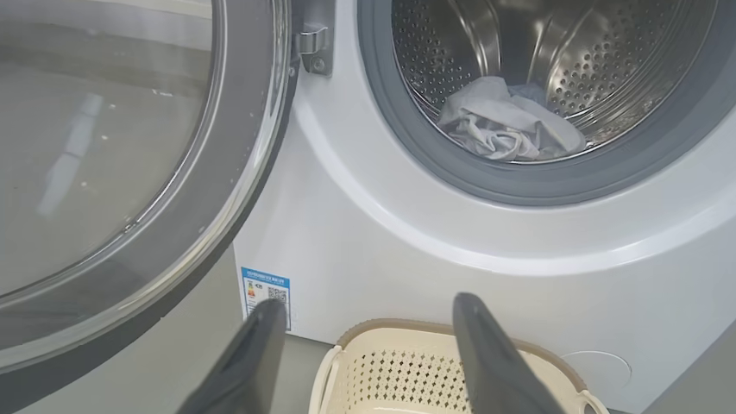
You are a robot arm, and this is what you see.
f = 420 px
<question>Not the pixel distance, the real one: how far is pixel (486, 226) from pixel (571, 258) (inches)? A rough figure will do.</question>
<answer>About 4 in apart.</answer>
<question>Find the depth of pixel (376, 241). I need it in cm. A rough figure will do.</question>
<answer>Depth: 45 cm.</answer>
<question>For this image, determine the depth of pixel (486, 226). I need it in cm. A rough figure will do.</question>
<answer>About 43 cm.</answer>
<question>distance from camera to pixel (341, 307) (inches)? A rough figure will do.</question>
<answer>21 in or so.</answer>
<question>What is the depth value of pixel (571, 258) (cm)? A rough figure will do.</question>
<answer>43 cm from the camera.</answer>
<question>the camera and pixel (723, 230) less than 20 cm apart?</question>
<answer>No.</answer>
